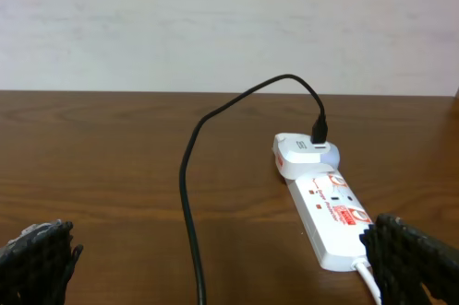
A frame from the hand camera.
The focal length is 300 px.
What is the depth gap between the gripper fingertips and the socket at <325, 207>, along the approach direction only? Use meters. 0.181 m
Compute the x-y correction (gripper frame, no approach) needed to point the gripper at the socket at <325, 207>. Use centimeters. 11.6 cm to the right, 12.4 cm down
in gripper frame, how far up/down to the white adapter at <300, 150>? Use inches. 3.3 in down
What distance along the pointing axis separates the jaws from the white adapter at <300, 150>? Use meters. 0.235 m
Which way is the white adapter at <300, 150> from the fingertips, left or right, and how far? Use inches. 3.9 in to the right
